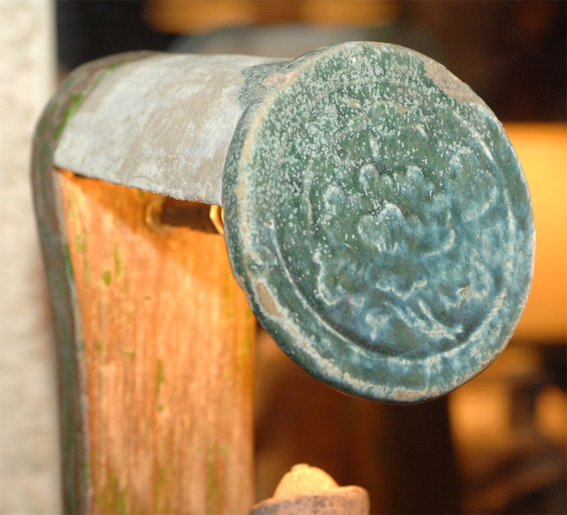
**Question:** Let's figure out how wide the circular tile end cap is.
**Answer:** approximately 13.5 centimetres

